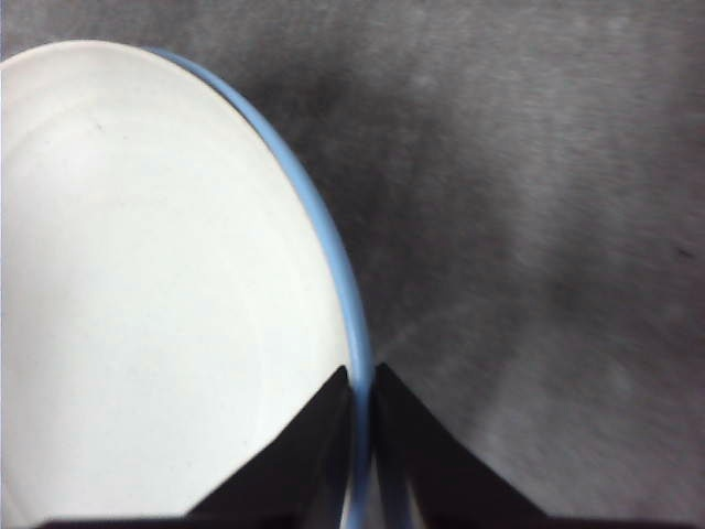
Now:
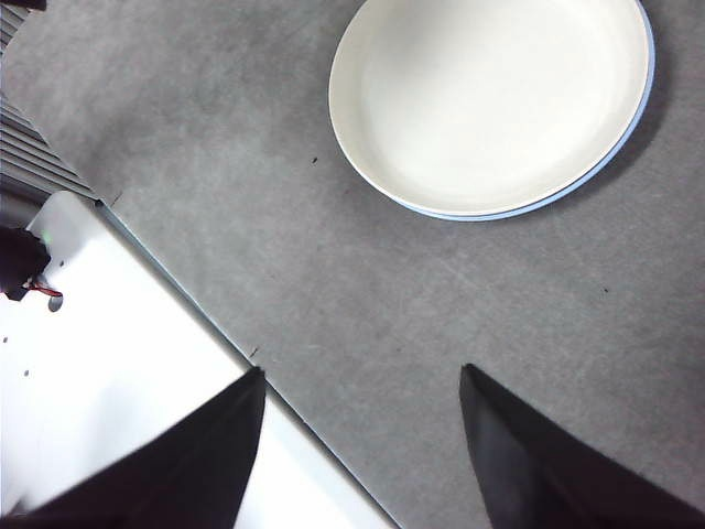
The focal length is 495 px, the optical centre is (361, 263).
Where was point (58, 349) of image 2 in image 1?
out of view
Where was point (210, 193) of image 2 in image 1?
out of view
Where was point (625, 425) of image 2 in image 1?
out of view
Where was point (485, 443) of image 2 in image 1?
on the gripper
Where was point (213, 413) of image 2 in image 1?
on the gripper
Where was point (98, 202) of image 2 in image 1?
out of view
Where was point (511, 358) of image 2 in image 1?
out of view
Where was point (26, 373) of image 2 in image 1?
out of view
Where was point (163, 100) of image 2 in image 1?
out of view
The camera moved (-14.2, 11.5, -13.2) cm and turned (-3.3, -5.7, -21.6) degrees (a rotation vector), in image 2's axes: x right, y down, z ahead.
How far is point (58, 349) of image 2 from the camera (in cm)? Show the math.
Same point in image 1: out of view, so can't triangulate
Depth by eye ≈ 44.7 cm
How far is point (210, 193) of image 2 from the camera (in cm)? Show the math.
Same point in image 1: out of view, so can't triangulate
Depth by eye ≈ 43.1 cm
